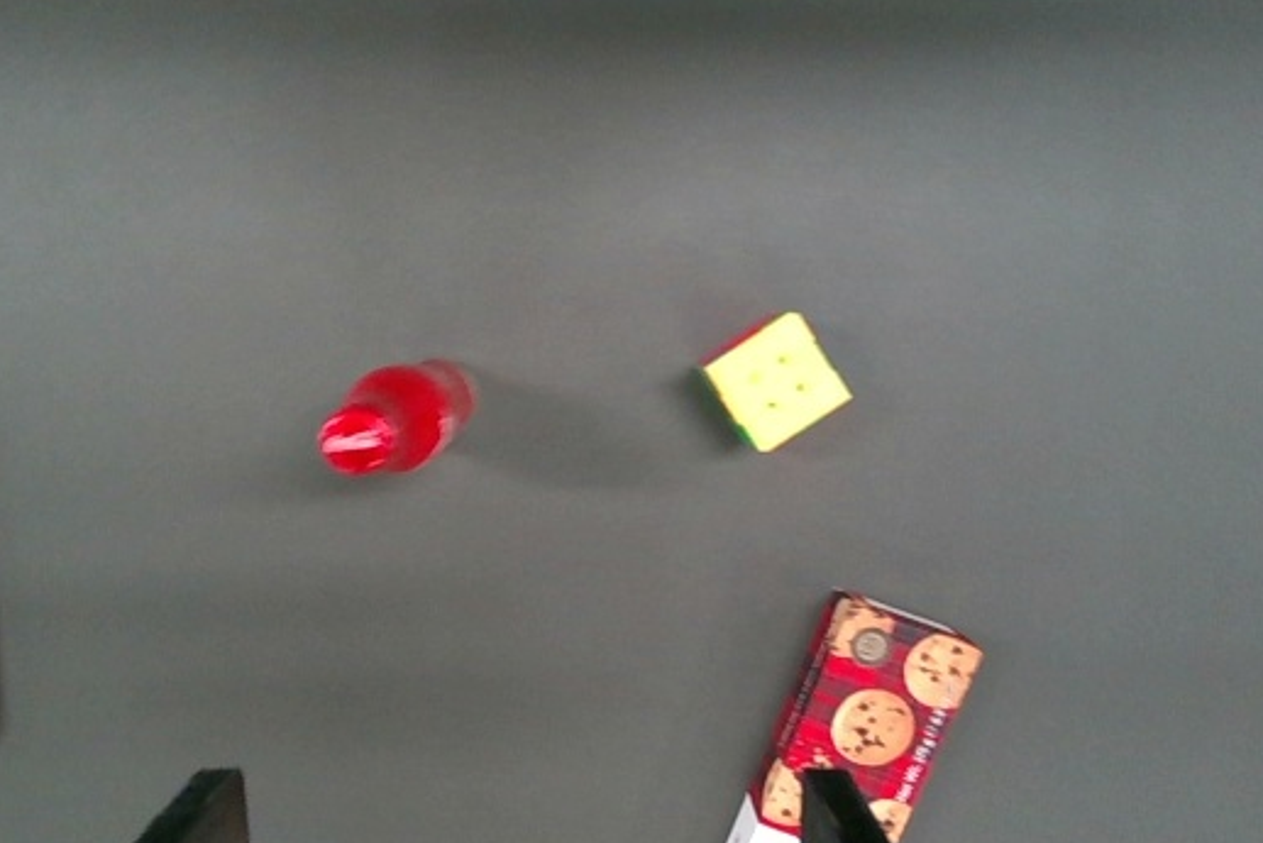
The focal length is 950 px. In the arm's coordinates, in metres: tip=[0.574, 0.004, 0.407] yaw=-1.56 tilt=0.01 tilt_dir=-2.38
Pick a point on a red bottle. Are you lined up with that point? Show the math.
Red bottle: pixel (401, 411)
Going straight down, the gripper lands at: (558, 459)
Offset right in the image ≈ -0.067 m
Offset up in the image ≈ 0.042 m
Image right, in the arm's axes = (cos(yaw), sin(yaw)) = (cos(-1.56), sin(-1.56)) = (0.011, -1.000)
Image up, in the arm's axes = (-sin(yaw), cos(yaw)) = (1.000, 0.011)
Move = offset right × image right + offset up × image up = -0.067 × (0.011, -1.000) + 0.042 × (1.000, 0.011) = (0.041, 0.067) m
Target = tip + move = (0.574, 0.004) + (0.041, 0.067) = (0.615, 0.071) m
Distance to move = √(0.041² + 0.067²) = 0.079 m
Lined up (within 0.02 m)? 0.079 ≥ 0.02, so no
